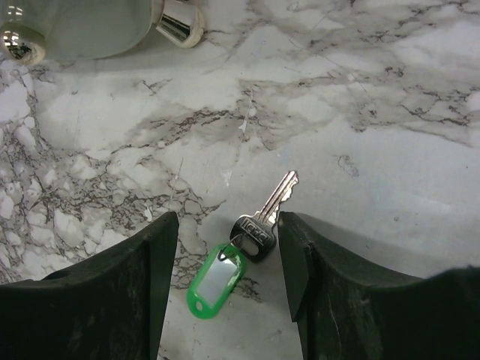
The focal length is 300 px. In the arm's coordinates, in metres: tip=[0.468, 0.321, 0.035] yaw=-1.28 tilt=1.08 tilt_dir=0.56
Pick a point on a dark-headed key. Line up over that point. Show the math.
Dark-headed key: at (266, 214)
Spot straight below the gripper: (242, 217)
Gap right in the picture ~ 0.015 m
Gap up in the picture ~ 0.002 m
Picture right, in the arm's axes = (cos(yaw), sin(yaw)) = (cos(-1.28), sin(-1.28)) = (0.287, -0.958)
Picture up, in the arm's axes = (-sin(yaw), cos(yaw)) = (0.958, 0.287)
Move = gap right * picture right + gap up * picture up = 0.015 * (0.287, -0.958) + 0.002 * (0.958, 0.287) = (0.006, -0.014) m
Target = tip + move = (0.468, 0.321) + (0.006, -0.014) = (0.474, 0.307) m
Distance to move = sqrt(0.006**2 + (-0.014)**2) = 0.015 m
Lined up before moving (within 0.02 m)? 0.015 < 0.02, so yes
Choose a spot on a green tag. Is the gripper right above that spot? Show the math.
Green tag: at (217, 279)
Spot straight below the gripper: (242, 217)
Gap right in the picture ~ -0.014 m
Gap up in the picture ~ -0.034 m
Picture right, in the arm's axes = (cos(yaw), sin(yaw)) = (cos(-1.28), sin(-1.28)) = (0.287, -0.958)
Picture up, in the arm's axes = (-sin(yaw), cos(yaw)) = (0.958, 0.287)
Move = gap right * picture right + gap up * picture up = -0.014 * (0.287, -0.958) + (-0.034) * (0.958, 0.287) = (-0.037, 0.004) m
Target = tip + move = (0.468, 0.321) + (-0.037, 0.004) = (0.431, 0.325) m
Distance to move = sqrt((-0.037)**2 + 0.004**2) = 0.037 m
Lined up (within 0.02 m)? 0.037 >= 0.02, so no
